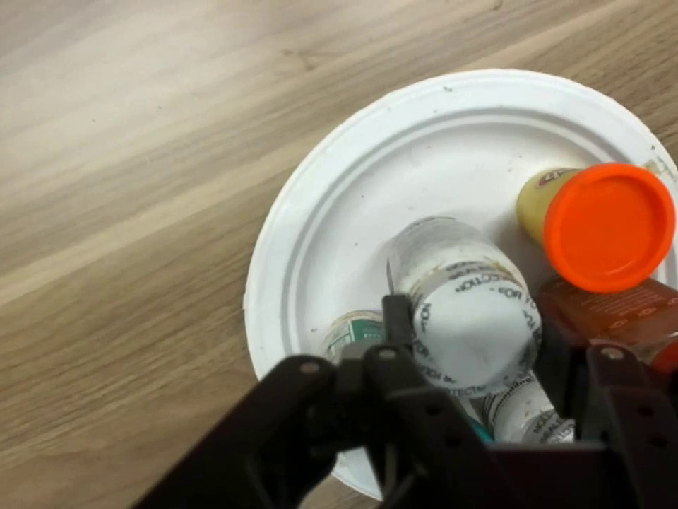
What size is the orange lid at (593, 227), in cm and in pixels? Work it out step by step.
True size: about 5.0 cm
Endpoints: (544, 227), (674, 227)
Size in pixels = 674 - 544 = 130 px
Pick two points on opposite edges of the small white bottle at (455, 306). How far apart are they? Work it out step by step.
True size: about 3.5 cm
Endpoints: (413, 321), (525, 283)
Size in pixels = sqrt((525 - 413)^2 + (321 - 283)^2) = 118 px
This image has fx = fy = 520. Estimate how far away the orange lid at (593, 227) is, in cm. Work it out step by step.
Distance from the camera = focal length * true size / size in pixels = 520 * 5.0 / 130 = 20.0 cm
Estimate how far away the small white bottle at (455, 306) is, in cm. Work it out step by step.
Distance from the camera = focal length * true size / size in pixels = 520 * 3.5 / 118 = 15.4 cm
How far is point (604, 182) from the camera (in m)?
0.196
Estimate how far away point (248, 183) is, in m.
0.240
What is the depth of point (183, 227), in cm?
24.3
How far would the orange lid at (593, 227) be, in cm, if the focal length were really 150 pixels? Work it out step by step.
Distance from the camera = focal length * true size / size in pixels = 150 * 5.0 / 130 = 5.8 cm
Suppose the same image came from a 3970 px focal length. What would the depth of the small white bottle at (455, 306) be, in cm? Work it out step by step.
Distance from the camera = focal length * true size / size in pixels = 3970 * 3.5 / 118 = 117.8 cm
